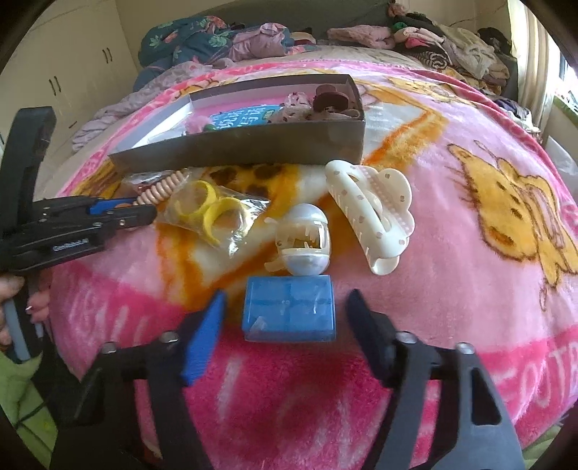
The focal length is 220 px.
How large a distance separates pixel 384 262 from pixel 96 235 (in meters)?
0.177

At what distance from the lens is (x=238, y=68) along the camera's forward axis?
55.1 cm

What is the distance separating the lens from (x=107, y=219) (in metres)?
0.124

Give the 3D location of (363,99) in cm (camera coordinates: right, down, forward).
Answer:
(11.8, -21.3, 28.2)

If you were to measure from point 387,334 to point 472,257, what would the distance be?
3.68 inches

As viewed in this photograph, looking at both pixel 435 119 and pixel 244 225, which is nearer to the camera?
pixel 244 225

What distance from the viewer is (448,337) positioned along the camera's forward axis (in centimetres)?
8.7

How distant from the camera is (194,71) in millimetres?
707

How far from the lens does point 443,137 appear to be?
0.637 ft

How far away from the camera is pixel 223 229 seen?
156mm

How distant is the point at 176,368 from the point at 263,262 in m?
0.089

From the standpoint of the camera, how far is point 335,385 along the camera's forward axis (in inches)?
3.44

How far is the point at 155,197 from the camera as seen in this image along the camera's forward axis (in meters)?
0.176

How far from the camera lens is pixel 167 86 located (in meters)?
0.677

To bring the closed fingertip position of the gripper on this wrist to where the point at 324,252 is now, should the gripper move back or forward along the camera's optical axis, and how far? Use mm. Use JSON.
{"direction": "back", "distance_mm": 23}

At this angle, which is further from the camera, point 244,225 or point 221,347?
point 244,225

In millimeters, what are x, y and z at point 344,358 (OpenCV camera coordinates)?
(28, 59, 95)

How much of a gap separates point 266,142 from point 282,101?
0.189m

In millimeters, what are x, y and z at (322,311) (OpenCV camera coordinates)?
(15, 32, 93)

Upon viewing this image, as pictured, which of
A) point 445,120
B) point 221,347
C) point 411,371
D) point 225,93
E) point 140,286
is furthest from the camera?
point 225,93

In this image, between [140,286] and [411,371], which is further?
[140,286]

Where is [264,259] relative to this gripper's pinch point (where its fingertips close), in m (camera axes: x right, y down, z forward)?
(-0.015, -0.023, 0.012)

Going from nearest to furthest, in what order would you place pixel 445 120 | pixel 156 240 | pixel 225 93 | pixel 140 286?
pixel 140 286
pixel 156 240
pixel 445 120
pixel 225 93

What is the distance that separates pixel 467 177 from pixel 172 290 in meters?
0.261

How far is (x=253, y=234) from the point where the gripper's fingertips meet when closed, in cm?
5.1

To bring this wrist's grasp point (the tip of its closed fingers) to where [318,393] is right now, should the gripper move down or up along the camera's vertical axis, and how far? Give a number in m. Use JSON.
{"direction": "down", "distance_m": 0.038}

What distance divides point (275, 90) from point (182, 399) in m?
0.401
